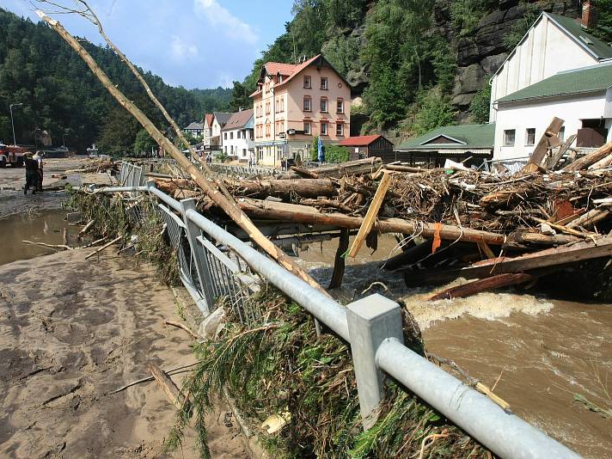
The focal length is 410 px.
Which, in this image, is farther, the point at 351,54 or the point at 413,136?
the point at 351,54

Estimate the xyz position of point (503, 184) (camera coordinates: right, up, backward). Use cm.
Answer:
(352, 81, -730)

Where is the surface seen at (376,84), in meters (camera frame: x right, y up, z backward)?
(9.78, 19.97, -56.29)

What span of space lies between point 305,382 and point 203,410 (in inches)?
23.0

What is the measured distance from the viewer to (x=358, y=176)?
7215mm

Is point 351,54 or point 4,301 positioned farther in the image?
point 351,54

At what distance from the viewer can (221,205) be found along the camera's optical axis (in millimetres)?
3591

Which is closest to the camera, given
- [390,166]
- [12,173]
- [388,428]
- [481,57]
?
[388,428]

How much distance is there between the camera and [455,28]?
167 feet

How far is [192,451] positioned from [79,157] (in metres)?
88.7

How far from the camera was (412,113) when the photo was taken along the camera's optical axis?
53.1 meters

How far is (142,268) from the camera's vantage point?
6755mm

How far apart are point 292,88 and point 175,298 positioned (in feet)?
164

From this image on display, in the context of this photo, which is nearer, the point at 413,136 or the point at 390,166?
the point at 390,166

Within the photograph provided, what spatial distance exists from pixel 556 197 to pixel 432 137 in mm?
23324

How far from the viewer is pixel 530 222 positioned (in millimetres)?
7564

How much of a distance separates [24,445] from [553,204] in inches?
321

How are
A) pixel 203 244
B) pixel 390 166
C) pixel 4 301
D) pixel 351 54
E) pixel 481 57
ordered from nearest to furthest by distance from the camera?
pixel 203 244 < pixel 4 301 < pixel 390 166 < pixel 481 57 < pixel 351 54

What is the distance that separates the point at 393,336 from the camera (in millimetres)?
1415

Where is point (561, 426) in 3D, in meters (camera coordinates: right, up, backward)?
(2.91, -2.25, -4.66)

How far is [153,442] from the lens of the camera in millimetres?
2804

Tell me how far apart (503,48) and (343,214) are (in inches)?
1832

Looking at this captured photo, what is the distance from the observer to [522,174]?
7.99 metres
